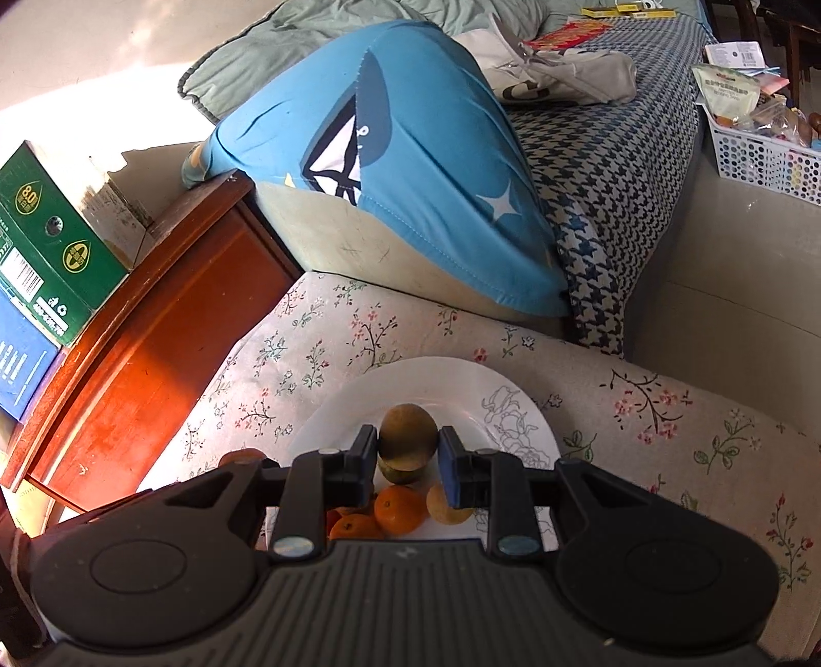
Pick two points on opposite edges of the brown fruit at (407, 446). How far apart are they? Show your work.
Actual size ≈ 2.5 cm
Opposite edges: (406, 471), (409, 403)
Size in pixels = √((409 − 406)² + (471 − 403)²) = 68 px
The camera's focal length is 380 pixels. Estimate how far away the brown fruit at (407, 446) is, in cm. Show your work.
Depth = focal length × actual size / size in pixels = 380 × 2.5 / 68 = 14.0 cm
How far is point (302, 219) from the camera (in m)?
0.361
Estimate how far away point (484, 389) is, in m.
0.233
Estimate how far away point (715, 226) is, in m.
0.606
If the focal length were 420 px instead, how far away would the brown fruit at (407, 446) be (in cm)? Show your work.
Depth = focal length × actual size / size in pixels = 420 × 2.5 / 68 = 15.4 cm
